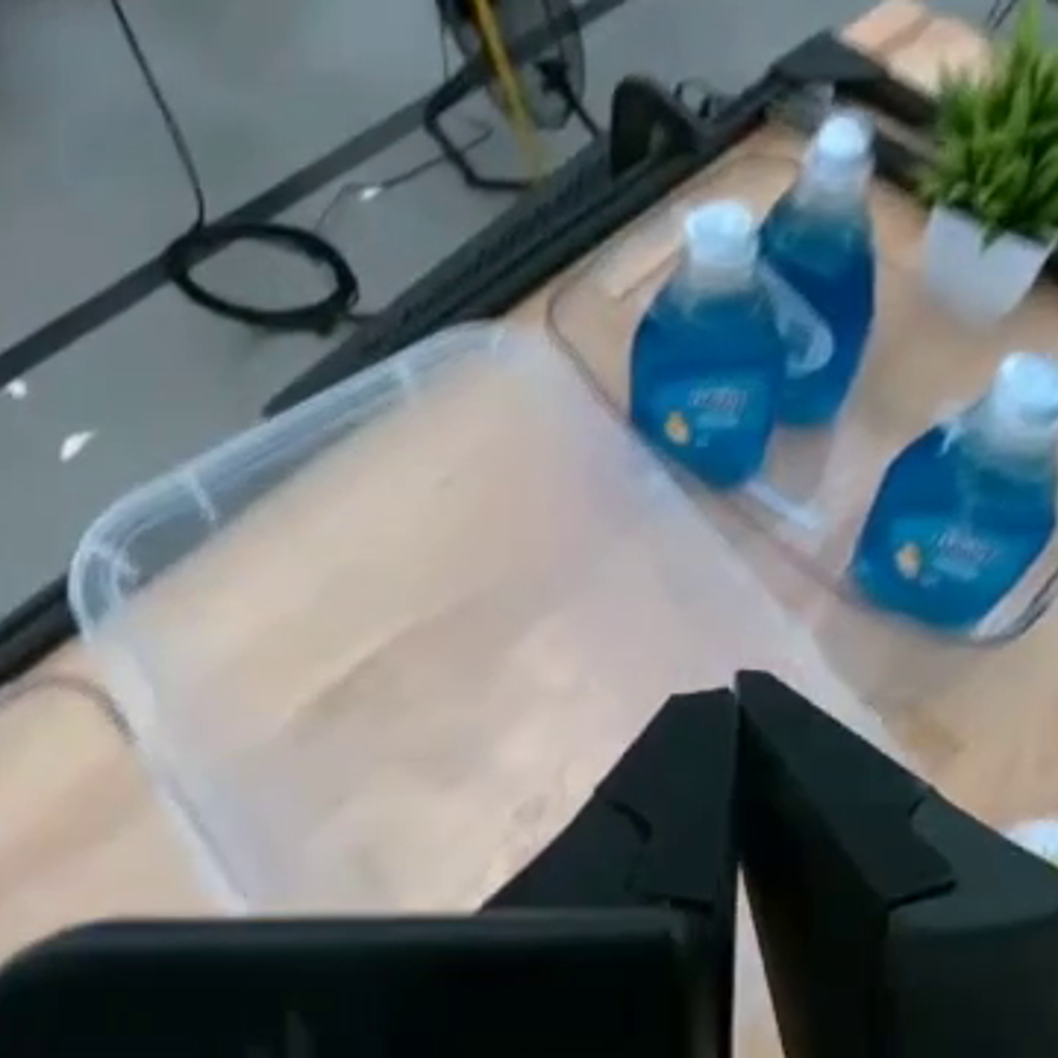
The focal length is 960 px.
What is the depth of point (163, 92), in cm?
204.0
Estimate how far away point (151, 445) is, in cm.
159.2
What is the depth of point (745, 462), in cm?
49.2
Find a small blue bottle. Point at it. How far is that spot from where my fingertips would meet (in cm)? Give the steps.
Where the fingertips would meet: at (719, 705), depth ≈ 11.0 cm
Small blue bottle: at (712, 339), depth ≈ 41.5 cm
Ahead = object depth − fingertip depth = 41.5 − 11.0 = 30.5 cm
Right of the fingertips ≈ 2.5 cm
Down from the fingertips ≈ -10.6 cm
Straight-line distance = √(ahead² + right² + down²) = √(30.5² + 2.5² + (-10.6)²) = 32.4 cm
